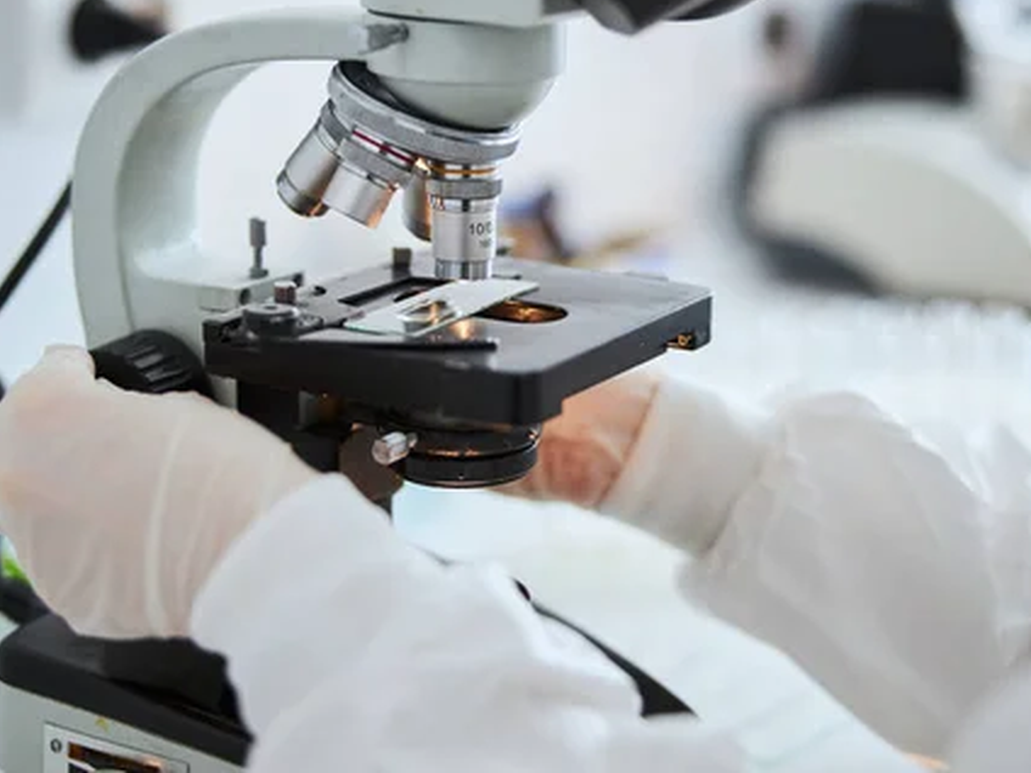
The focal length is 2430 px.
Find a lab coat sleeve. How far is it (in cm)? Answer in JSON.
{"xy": [879, 550], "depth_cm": 97.7}
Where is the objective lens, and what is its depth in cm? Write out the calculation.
Position in the image: (465, 219)
Opposite edges: (463, 166), (465, 278)
Size in the image = √((465 - 463)² + (278 - 166)²) = 112 px
Actual size ≈ 3.8 cm
Distance from the camera = focal length · actual size / size in the image = 2430 · 3.8 / 112 = 82.4 cm
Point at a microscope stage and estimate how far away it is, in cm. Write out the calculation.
Position in the image: (463, 351)
Opposite edges: (205, 356), (706, 326)
Size in the image = √((706 - 205)² + (356 - 326)²) = 502 px
Actual size ≈ 17.1 cm
Distance from the camera = focal length · actual size / size in the image = 2430 · 17.1 / 502 = 82.8 cm
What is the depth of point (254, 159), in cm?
123.1
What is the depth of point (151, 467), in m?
0.806
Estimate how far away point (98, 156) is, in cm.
89.0
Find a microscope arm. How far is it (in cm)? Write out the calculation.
Position in the image: (166, 166)
Opposite edges: (83, 326), (273, 13)
Size in the image = √((273 - 83)² + (326 - 13)²) = 366 px
Actual size ≈ 13.4 cm
Distance from the camera = focal length · actual size / size in the image = 2430 · 13.4 / 366 = 89.0 cm
